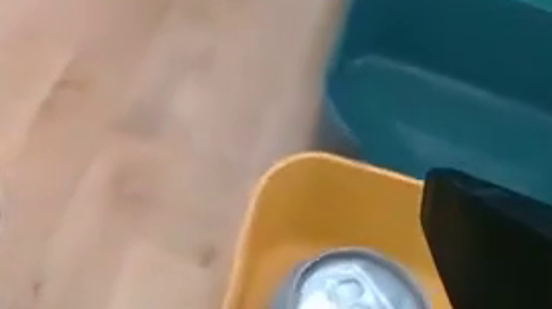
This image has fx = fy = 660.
Can you tell if the surface at (362, 1) is closer to the camera than the surface at (251, 241)?
Answer:
no
does the surface at (17, 229) sit further than 20 centimetres away from the lens
Answer:
yes
90 centimetres — is the surface at (257, 108) closer than that to the camera?
Answer:
yes
Compare the depth of the surface at (271, 182) and the surface at (81, 176); which is closer to the camera?
Answer:
the surface at (271, 182)
Let me check the distance from the surface at (81, 176) to the surface at (17, 229). Round it.
Answer:
5 centimetres
From the camera's point of view, is the surface at (231, 186) more than 86 centimetres away?
Answer:
no
What's the spatial distance between the surface at (362, 1) and the surface at (231, 186)? Round it.
Answer:
14 centimetres
